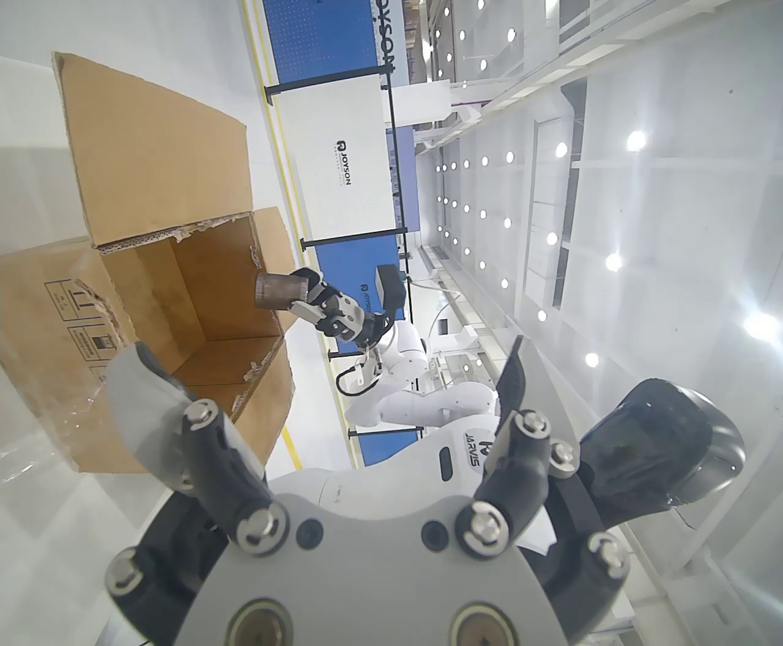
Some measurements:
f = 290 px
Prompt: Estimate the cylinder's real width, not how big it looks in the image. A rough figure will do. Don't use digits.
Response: seven centimetres

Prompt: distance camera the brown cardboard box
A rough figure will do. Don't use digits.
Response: forty-eight centimetres

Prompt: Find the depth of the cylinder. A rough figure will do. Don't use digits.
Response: forty centimetres

